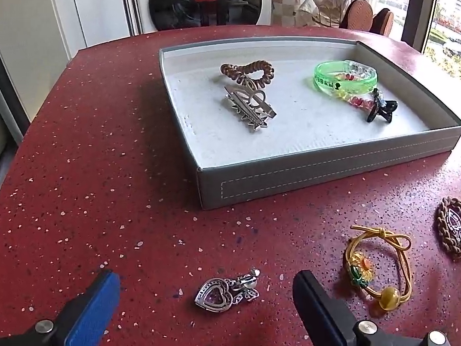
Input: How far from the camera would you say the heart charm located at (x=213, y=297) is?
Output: 134 millimeters.
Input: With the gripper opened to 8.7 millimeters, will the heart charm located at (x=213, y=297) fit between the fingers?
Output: No.
